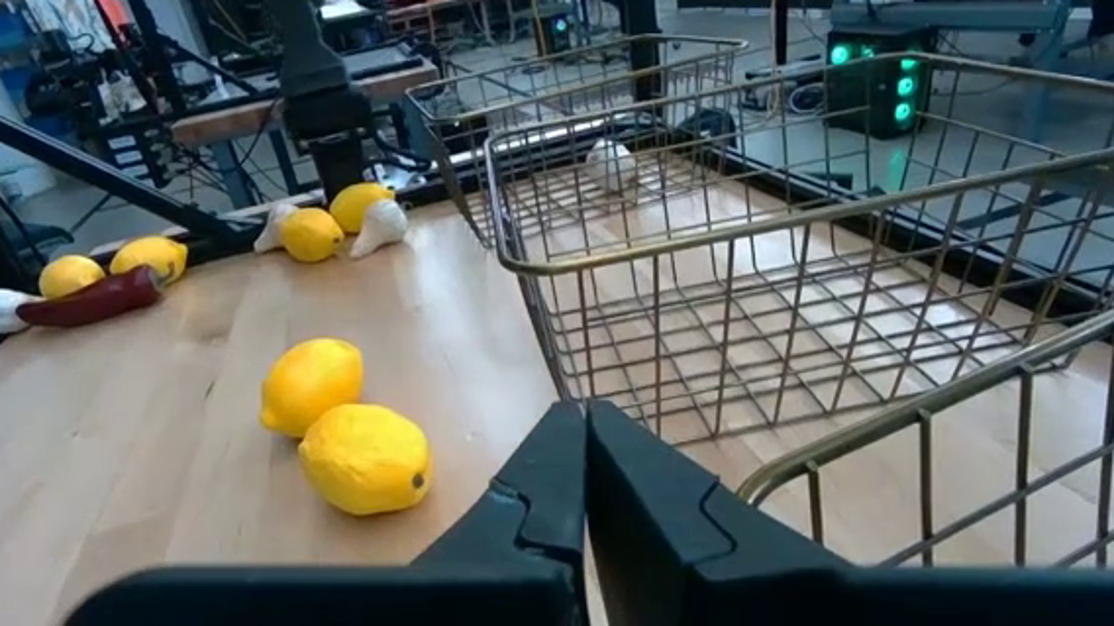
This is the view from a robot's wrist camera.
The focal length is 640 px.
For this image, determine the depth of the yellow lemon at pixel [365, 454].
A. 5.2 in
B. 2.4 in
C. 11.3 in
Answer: C
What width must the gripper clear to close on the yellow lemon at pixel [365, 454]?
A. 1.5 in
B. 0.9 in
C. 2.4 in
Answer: C
